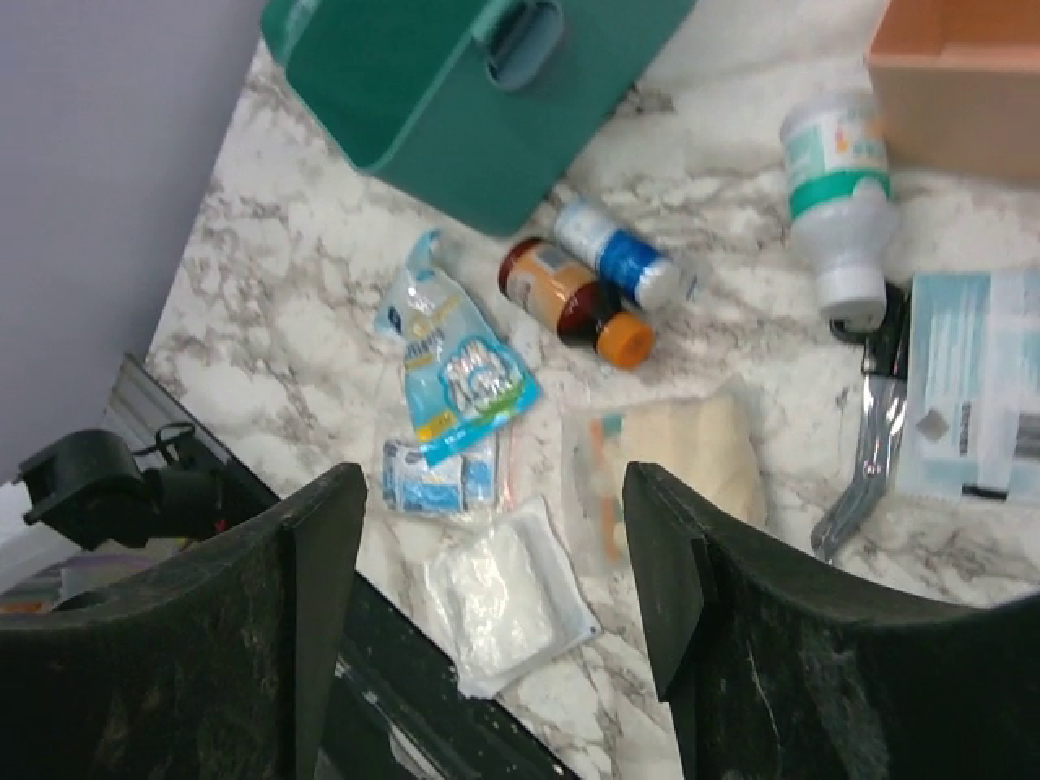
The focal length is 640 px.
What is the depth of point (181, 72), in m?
0.690
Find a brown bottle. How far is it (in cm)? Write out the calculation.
Pixel: (543, 280)
Opposite edges: (509, 252), (644, 359)
Apparent size = √((644 − 509)² + (359 − 252)²) = 172 px
True size ≈ 10.3 cm
Distance = focal length × true size ÷ apparent size = 640 × 10.3 ÷ 172 = 38.3 cm
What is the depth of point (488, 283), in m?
0.451
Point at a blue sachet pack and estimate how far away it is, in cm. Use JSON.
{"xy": [467, 382], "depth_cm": 42.2}
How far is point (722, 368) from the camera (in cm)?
34.4
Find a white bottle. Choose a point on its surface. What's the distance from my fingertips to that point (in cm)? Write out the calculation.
Where the fingertips would meet: pixel (493, 471), depth ≈ 14.9 cm
White bottle: pixel (839, 186), depth ≈ 28.1 cm
Ahead = object depth − fingertip depth = 28.1 − 14.9 = 13.2 cm
Right of the fingertips ≈ 14.7 cm
Down from the fingertips ≈ -11.0 cm
Straight-line distance = √(ahead² + right² + down²) = √(13.2² + 14.7² + (-11.0)²) = 22.6 cm
